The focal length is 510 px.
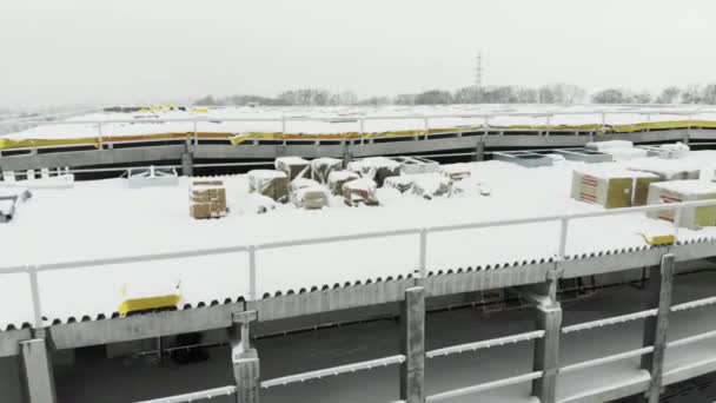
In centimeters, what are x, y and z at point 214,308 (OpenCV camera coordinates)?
(-180, 134, 646)

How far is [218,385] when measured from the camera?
863cm

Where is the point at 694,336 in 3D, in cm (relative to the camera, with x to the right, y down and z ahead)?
(662, 266, 1011)

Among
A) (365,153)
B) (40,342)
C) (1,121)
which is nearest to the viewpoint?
(40,342)

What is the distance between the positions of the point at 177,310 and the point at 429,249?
3935 mm

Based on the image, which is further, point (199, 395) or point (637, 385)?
point (637, 385)

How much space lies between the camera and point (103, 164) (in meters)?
17.4

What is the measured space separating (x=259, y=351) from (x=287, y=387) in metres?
1.25

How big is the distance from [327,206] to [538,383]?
5.25 m

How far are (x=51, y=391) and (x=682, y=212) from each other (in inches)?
415

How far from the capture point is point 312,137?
17.7 metres

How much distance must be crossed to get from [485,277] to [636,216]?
474cm

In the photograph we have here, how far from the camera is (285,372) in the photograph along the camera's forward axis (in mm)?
9367

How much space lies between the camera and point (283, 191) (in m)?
11.5

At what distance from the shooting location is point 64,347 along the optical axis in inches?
235

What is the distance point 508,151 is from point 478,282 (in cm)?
1533

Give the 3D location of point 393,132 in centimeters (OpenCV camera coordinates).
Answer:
(133, -255, 1897)

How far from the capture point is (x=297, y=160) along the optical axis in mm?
13289

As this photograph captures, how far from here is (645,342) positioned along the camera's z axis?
9531 millimetres

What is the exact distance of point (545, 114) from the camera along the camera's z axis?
68.7 feet

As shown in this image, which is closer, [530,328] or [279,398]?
[279,398]

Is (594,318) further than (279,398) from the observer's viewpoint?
Yes

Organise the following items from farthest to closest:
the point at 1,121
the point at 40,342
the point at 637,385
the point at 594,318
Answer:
1. the point at 1,121
2. the point at 594,318
3. the point at 637,385
4. the point at 40,342
